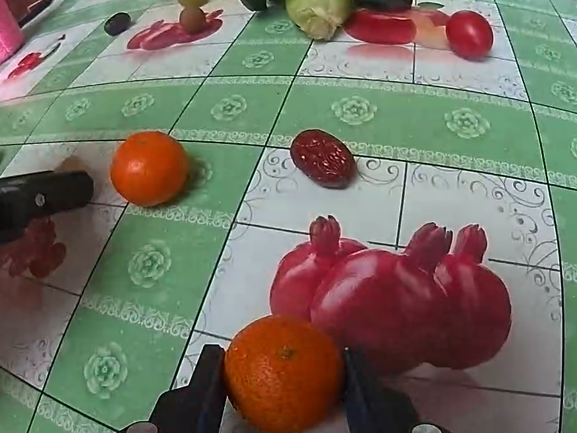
Does the red date at pixel (320,154) stretch wider than 0.043 m? True or false? false
How long is the red date at pixel (320,154) physically? 0.030 m
the depth at the red tomato at pixel (471,38)? 0.194 m
Measure the red date at pixel (320,154) to the red tomato at pixel (471,38), straight line. 0.132 m
